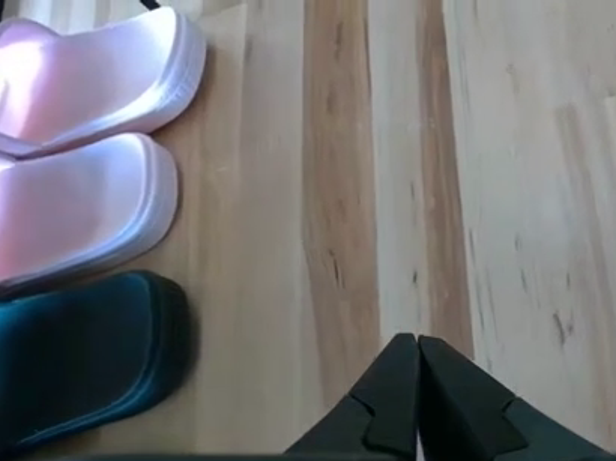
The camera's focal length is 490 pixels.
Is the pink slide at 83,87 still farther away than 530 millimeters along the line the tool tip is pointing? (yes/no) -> No
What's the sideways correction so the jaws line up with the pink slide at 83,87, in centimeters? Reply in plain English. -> I need to move sideways to line up with the pink slide at 83,87, and the move is 21.4 centimeters left.
